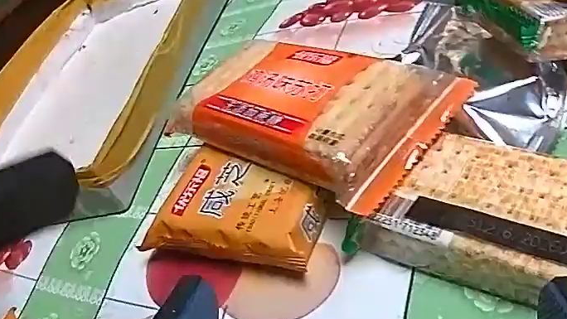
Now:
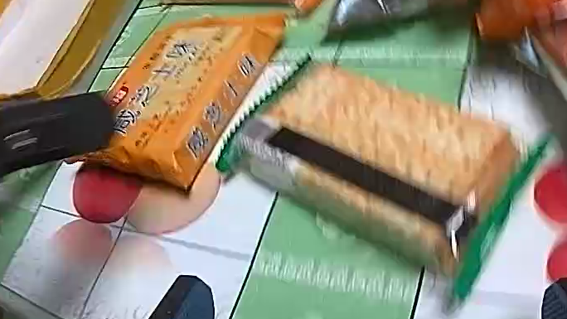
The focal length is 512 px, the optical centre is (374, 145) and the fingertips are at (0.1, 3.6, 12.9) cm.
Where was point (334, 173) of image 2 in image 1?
[494, 242]
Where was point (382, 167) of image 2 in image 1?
[545, 231]
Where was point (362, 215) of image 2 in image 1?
[534, 281]
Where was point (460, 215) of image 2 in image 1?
out of view
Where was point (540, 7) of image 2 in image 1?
out of view
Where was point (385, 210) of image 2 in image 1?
[557, 274]
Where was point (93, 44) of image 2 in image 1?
[148, 119]
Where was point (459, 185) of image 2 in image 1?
out of view
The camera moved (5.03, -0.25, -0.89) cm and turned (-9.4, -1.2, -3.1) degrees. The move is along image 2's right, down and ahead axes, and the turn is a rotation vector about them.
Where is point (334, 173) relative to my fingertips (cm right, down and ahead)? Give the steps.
Match in image 1: (494, 242)
Lens distortion: small
Without the rotation = (494, 242) rotated by (9.4, 1.2, 3.1) degrees = (500, 164)
Disparity in x = 500 - 334 = 166 px
Pixels from centre = 500 - 374 = 126 px
Depth = (focal length * move right - pixels from centre * move ahead) / disparity = (512 * 5.03 - 126 * (-0.89)) / 166 = (2575.36 - (-112.14)) / 166 = 2687.5 / 166 = 16.2 cm
Right of the camera = (x - centre x) * depth / focal length = (334 - 374) * 16.2 / 512 = -1.3 cm
Down from the camera = (y - centre y) * depth / focal length = (173 - 145) * 16.2 / 512 = 0.9 cm
From the fingertips = (right, down, depth) - fingertips = (-1.3, 0.9, 16.2) - (0.1, 3.6, 12.9) = (-1.4, -2.7, 3.3) cm
Between the fingers? no
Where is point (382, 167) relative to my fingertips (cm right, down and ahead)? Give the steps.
Match in image 1: (545, 231)
Lens distortion: small
Without the rotation = (545, 231) rotated by (9.4, 1.2, 3.1) degrees = (552, 156)
Disparity in x = 552 - 382 = 170 px
Pixels from centre = 552 - 374 = 178 px
Depth = (focal length * move right - pixels from centre * move ahead) / disparity = (512 * 5.03 - 178 * (-0.89)) / 170 = (2575.36 - (-158.42)) / 170 = 2733.78 / 170 = 16.1 cm
Right of the camera = (x - centre x) * depth / focal length = (382 - 374) * 16.1 / 512 = 0.3 cm
Down from the camera = (y - centre y) * depth / focal length = (167 - 145) * 16.1 / 512 = 0.7 cm
From the fingertips = (right, down, depth) - fingertips = (0.3, 0.7, 16.1) - (0.1, 3.6, 12.9) = (0.2, -2.9, 3.2) cm
Between the fingers? no
